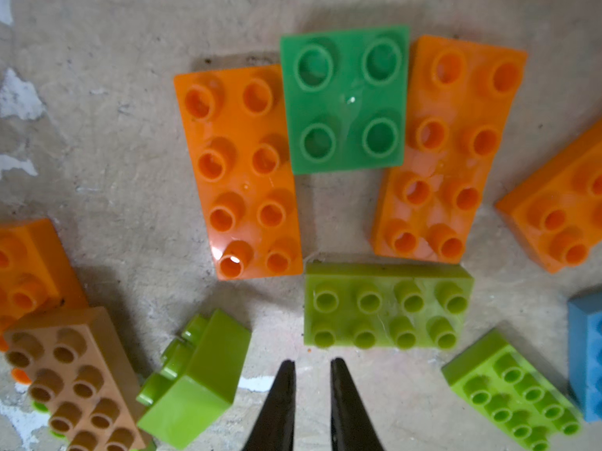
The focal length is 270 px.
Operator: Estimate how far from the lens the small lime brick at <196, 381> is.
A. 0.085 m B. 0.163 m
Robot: A
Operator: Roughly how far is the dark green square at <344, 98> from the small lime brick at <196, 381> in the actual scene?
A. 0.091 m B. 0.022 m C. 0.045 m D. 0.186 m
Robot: A
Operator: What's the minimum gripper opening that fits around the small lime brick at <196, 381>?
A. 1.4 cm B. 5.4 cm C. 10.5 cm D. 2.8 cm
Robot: D
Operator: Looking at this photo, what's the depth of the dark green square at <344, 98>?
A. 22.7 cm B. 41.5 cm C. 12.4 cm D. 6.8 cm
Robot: D
